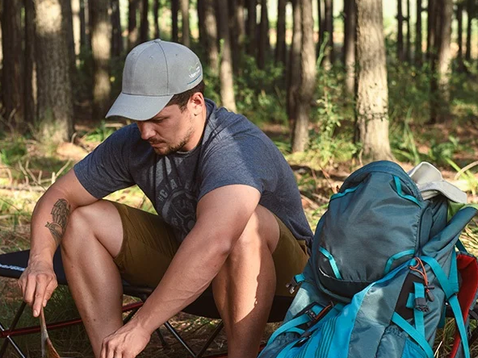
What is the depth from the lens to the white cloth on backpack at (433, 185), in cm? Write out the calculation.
Edge pixels: (418, 164), (465, 204)
True size across the line of sight: about 20.2 cm
Apparent size = sqrt((465 - 418)^2 + (204 - 164)^2) = 62 px
Focal length: about 840 px
Depth = focal length * true size / apparent size = 840 * 20.2 / 62 = 273.7 cm
